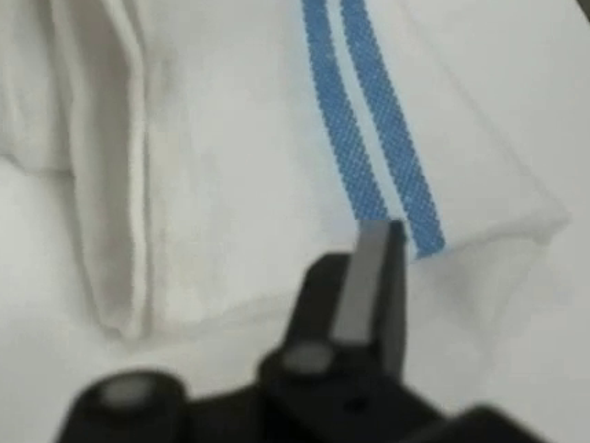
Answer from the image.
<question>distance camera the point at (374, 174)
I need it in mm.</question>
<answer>333 millimetres.</answer>
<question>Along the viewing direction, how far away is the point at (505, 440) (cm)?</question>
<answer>9 centimetres.</answer>
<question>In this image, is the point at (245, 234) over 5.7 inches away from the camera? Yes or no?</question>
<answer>Yes.</answer>
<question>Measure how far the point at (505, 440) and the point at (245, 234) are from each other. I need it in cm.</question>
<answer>22 centimetres.</answer>
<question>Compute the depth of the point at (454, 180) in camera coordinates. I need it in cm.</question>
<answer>35 centimetres.</answer>
